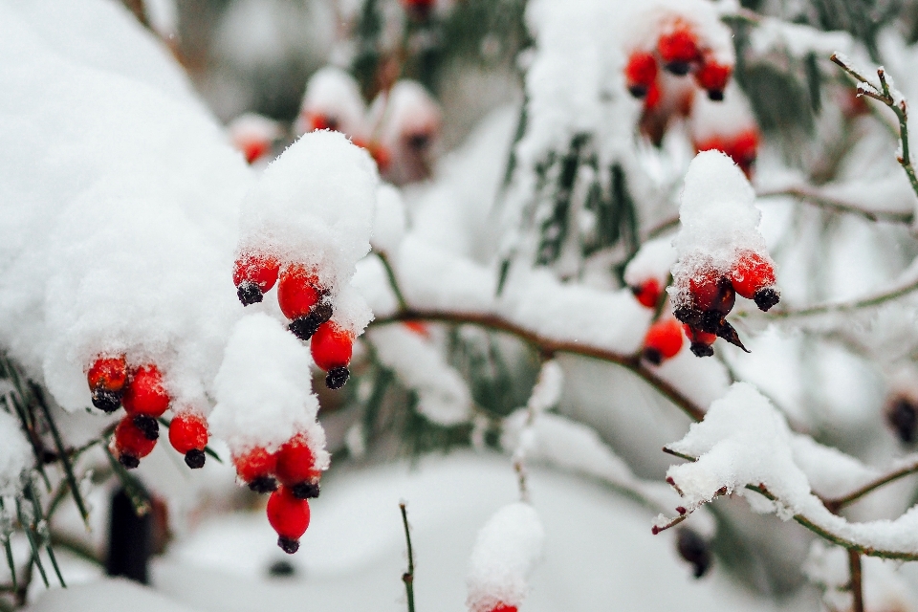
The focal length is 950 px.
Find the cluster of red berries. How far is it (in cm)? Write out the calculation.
Location: (298, 309)
Endpoints: (247, 252), (349, 376)
Span in the image = sqrt((349 - 247)**2 + (376 - 252)**2) = 161 px
Actual span ~ 4.9 cm
Distance from the camera = focal length * actual span / span in the image = 950 * 4.9 / 161 = 28.9 cm
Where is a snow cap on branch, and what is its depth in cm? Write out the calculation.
Location: (265, 391)
Endpoints: (250, 315), (278, 447)
Span in the image = sqrt((278 - 250)**2 + (447 - 315)**2) = 135 px
Actual span ~ 4.0 cm
Distance from the camera = focal length * actual span / span in the image = 950 * 4.0 / 135 = 28.1 cm
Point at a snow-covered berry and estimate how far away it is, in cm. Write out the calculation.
Location: (298, 468)
Endpoints: (291, 439), (307, 498)
Span in the image = sqrt((307 - 291)**2 + (498 - 439)**2) = 61 px
Actual span ~ 1.8 cm
Distance from the camera = focal length * actual span / span in the image = 950 * 1.8 / 61 = 28.0 cm
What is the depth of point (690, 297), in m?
0.30
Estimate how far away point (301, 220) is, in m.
0.29
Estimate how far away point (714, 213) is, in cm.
29.3
